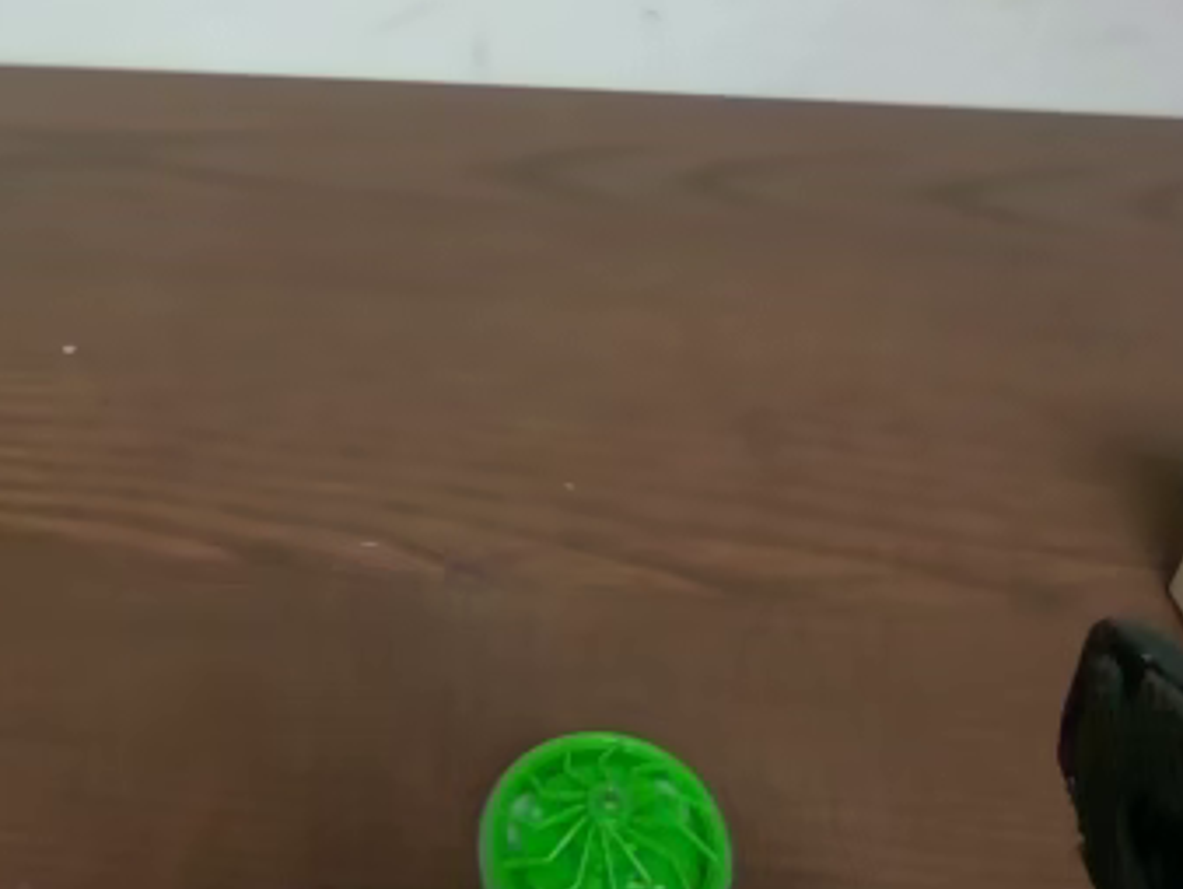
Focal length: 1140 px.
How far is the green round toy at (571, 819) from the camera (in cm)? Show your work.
True size ≈ 4.9 cm
Edges: (484, 819), (722, 819)
Apparent size = 722 − 484 = 238 px
Depth = focal length × true size ÷ apparent size = 1140 × 4.9 ÷ 238 = 23.5 cm
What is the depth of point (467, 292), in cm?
44.4
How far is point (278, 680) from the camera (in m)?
0.291
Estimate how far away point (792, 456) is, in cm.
36.9
